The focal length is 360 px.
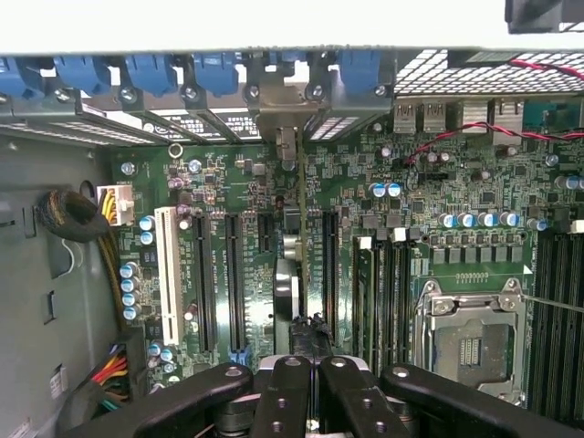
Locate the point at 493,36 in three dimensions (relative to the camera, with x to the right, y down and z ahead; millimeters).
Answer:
(43, -40, 76)

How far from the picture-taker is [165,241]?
0.218 m

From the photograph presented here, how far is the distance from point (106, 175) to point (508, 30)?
0.218m

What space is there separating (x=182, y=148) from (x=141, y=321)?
11.5 centimetres

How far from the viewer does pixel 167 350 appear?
23.2 cm

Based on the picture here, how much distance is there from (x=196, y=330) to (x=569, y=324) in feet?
0.830

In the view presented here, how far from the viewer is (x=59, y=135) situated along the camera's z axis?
0.160 m

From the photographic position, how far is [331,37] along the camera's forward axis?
2.94 inches

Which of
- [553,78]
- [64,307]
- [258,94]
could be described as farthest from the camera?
[64,307]

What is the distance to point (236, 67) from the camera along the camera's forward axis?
0.110m

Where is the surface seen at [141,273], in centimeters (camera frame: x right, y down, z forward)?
(-9.6, 3.2, 22.9)

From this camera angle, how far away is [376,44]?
7.5cm

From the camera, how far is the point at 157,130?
0.574ft

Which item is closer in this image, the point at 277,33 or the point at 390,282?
the point at 277,33

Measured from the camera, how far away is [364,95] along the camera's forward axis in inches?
4.55

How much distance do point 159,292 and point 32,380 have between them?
0.273 feet

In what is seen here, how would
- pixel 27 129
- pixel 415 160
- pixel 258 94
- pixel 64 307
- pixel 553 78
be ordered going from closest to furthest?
pixel 258 94, pixel 27 129, pixel 553 78, pixel 64 307, pixel 415 160

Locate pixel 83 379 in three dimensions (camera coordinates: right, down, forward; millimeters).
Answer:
(-116, 87, 198)

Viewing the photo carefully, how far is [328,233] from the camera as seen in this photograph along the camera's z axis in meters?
0.229

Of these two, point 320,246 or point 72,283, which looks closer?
point 72,283

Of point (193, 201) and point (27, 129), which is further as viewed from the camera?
point (193, 201)

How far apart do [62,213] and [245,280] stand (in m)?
0.111

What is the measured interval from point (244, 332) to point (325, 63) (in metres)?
0.179
